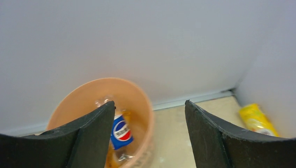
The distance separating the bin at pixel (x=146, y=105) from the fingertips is 8.1 in.
